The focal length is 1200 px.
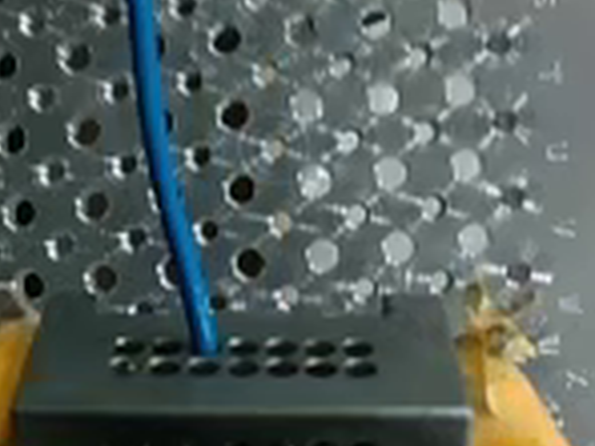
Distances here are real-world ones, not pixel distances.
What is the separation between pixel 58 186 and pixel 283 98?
64mm

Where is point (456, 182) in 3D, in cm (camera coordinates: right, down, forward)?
(4.1, -1.0, 31.8)

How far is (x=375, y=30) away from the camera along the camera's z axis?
318mm

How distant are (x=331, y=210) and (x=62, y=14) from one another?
88 mm

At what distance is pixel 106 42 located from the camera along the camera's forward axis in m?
0.319

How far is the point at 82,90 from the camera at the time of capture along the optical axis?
31.9 cm

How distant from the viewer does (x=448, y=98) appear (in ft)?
1.044

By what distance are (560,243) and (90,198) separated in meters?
0.125

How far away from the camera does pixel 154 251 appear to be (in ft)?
1.048

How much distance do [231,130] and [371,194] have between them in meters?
0.041

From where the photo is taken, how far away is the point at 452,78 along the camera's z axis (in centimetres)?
31.8

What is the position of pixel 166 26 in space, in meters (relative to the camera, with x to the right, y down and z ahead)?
(-0.034, -0.052, 0.319)

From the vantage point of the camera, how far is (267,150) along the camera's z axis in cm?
31.9

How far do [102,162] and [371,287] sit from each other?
0.079 metres

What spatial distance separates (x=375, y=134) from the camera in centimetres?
31.9

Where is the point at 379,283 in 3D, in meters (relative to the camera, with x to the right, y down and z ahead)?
(0.022, 0.016, 0.319)

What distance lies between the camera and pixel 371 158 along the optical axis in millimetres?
319

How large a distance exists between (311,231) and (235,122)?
0.116ft
